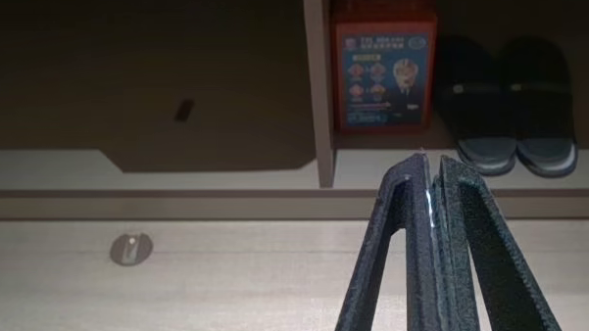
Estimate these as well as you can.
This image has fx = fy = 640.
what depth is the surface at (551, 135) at 34.7 in
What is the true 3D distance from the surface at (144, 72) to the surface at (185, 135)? 6.4 in
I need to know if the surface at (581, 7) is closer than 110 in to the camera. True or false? true
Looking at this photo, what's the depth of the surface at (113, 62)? 43.0 in
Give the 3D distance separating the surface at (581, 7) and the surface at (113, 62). 32.1 in
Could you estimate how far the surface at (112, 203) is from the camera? 37.2 in
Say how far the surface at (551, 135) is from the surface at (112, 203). 25.1 in
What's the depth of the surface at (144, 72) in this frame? 42.1 in
